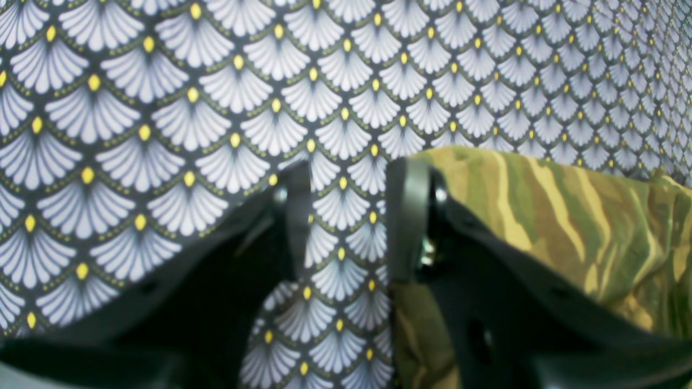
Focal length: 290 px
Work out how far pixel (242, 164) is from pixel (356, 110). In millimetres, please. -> 71 mm.
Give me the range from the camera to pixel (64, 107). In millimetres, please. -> 123 mm.
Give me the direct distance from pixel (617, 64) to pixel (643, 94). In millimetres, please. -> 48 mm.
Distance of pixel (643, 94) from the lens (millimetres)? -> 284 mm.
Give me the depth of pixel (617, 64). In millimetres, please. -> 269 mm.
